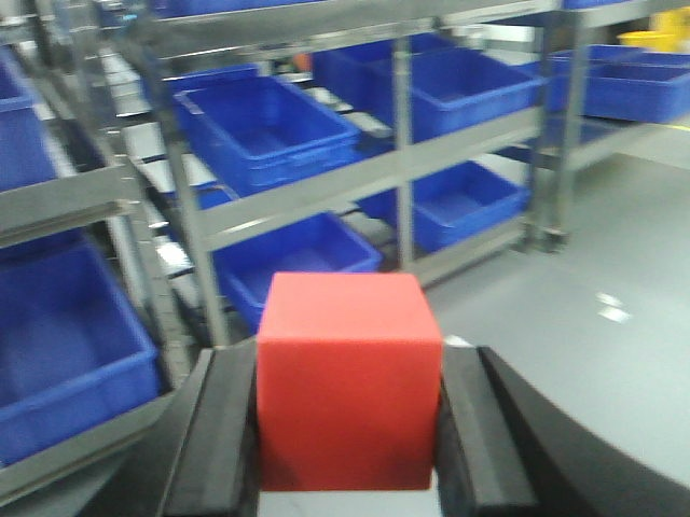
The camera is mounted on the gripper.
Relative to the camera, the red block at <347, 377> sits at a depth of 9.3 centimeters.
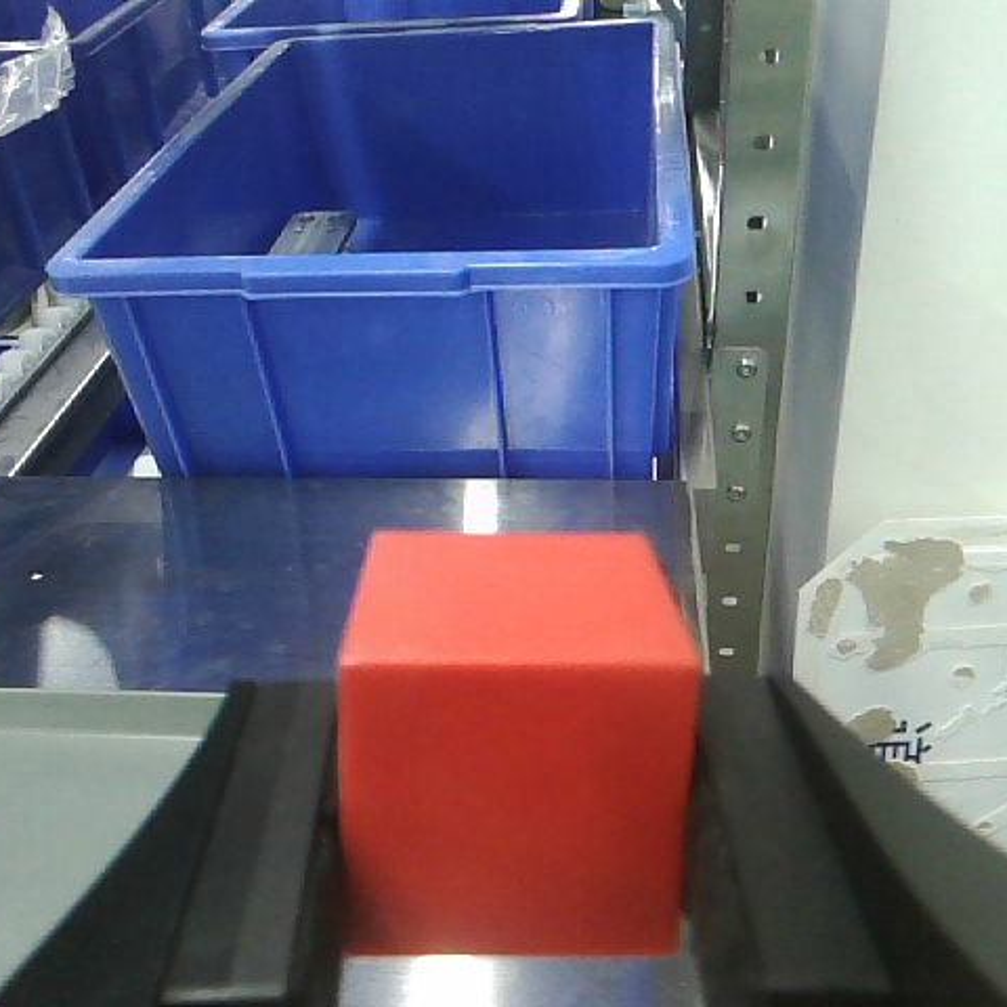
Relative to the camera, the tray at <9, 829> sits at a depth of 38.2 centimeters.
